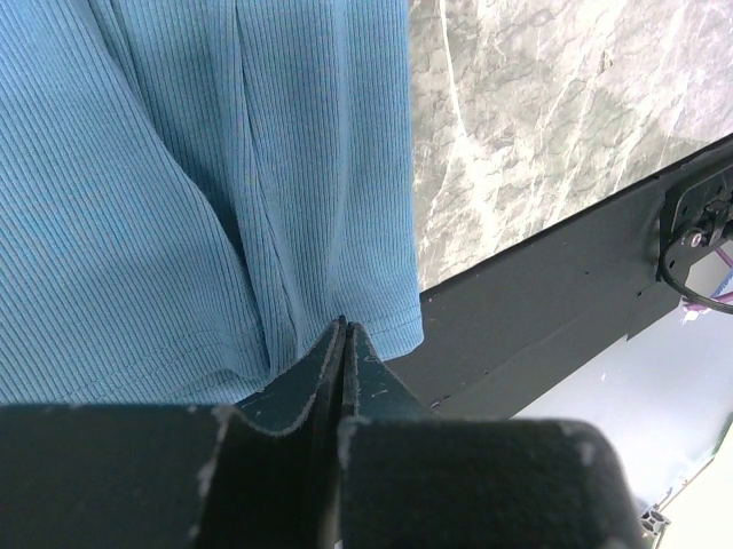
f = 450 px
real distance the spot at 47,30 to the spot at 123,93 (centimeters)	1.8
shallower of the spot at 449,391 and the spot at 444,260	spot at 444,260
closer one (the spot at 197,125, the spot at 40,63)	spot at 40,63
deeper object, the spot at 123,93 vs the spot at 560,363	spot at 560,363
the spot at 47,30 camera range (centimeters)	9.8
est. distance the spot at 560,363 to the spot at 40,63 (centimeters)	29.4
